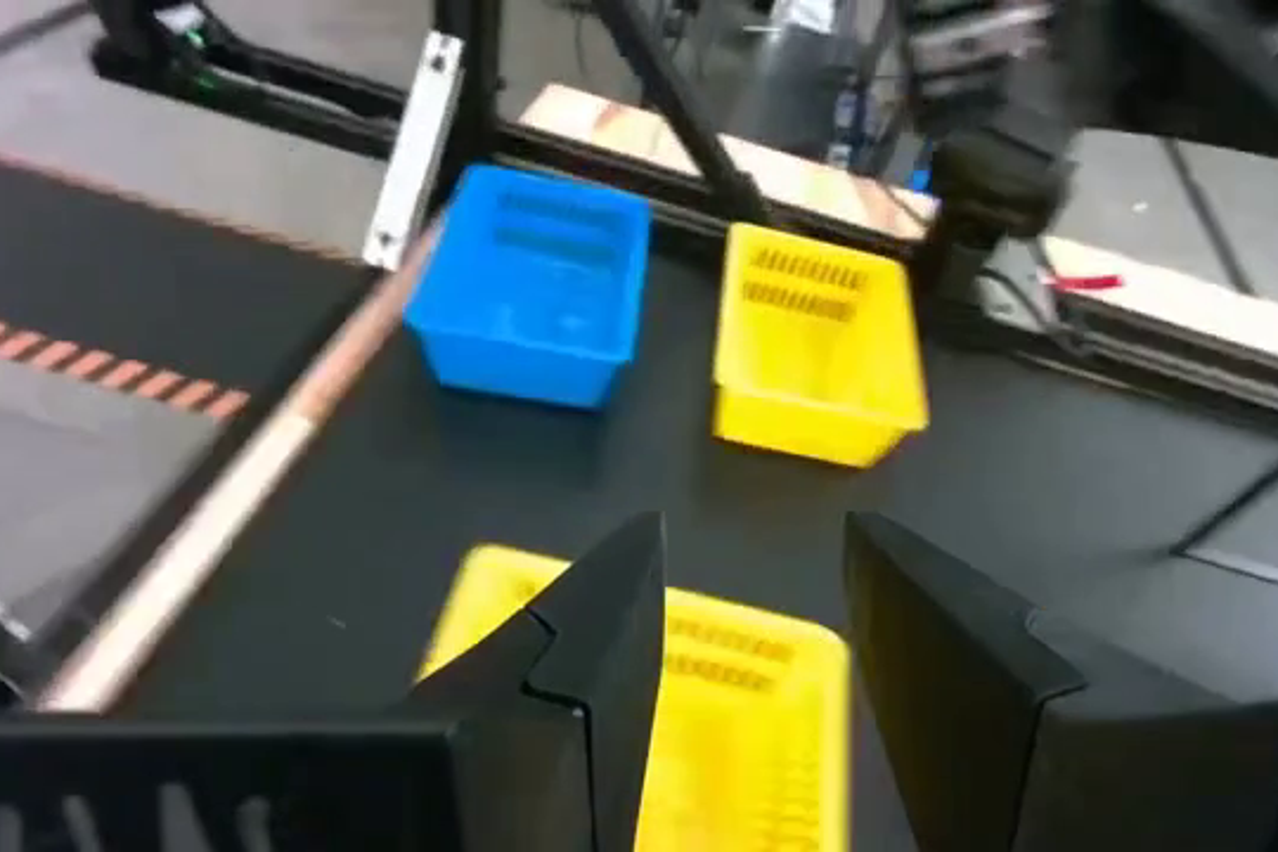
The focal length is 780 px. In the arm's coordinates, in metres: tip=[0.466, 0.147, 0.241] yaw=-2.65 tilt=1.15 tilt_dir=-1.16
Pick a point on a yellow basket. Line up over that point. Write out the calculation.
Yellow basket: at (817, 353)
Where the gripper would land: below the image
Error right in the image: about 0.110 m
Error up in the image: about 0.336 m
Image right, in the arm's axes = (cos(yaw), sin(yaw)) = (cos(-2.65), sin(-2.65)) = (-0.882, -0.472)
Image up, in the arm's axes = (-sin(yaw), cos(yaw)) = (0.472, -0.882)
Move = error right * image right + error up * image up = 0.110 * (-0.882, -0.472) + 0.336 * (0.472, -0.882) = (0.062, -0.348) m
Target = tip + move = (0.466, 0.147) + (0.062, -0.348) = (0.528, -0.201) m
Length of the move = sqrt(0.062^2 + (-0.348)^2) = 0.353 m
Lined up to begin with (within 0.02 m)? 0.353 >= 0.02, so no
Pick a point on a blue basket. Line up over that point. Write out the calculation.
Blue basket: at (524, 308)
Where the gripper would land: below the image
Error right in the image: about -0.083 m
Error up in the image: about 0.327 m
Image right, in the arm's axes = (cos(yaw), sin(yaw)) = (cos(-2.65), sin(-2.65)) = (-0.882, -0.472)
Image up, in the arm's axes = (-sin(yaw), cos(yaw)) = (0.472, -0.882)
Move = error right * image right + error up * image up = -0.083 * (-0.882, -0.472) + 0.327 * (0.472, -0.882) = (0.228, -0.249) m
Target = tip + move = (0.466, 0.147) + (0.228, -0.249) = (0.694, -0.102) m
Length of the move = sqrt(0.228^2 + (-0.249)^2) = 0.338 m
Lined up to begin with (within 0.02 m)? 0.338 >= 0.02, so no
